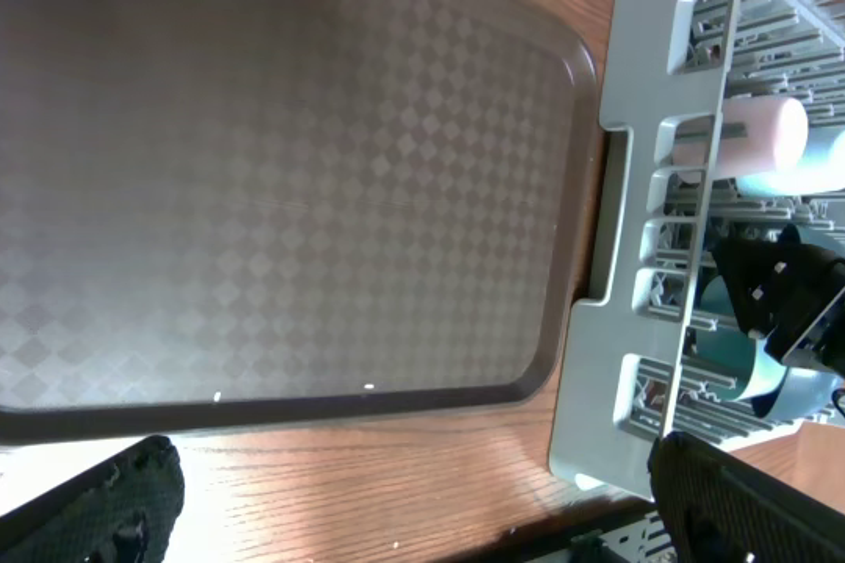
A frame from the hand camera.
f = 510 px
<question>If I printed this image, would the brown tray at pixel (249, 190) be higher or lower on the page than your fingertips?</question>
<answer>Higher.</answer>
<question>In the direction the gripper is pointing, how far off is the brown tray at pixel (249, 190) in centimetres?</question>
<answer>Approx. 21.2 centimetres.</answer>
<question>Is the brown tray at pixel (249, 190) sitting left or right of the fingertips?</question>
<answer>Left.</answer>
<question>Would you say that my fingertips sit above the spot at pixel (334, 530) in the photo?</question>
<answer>Yes.</answer>
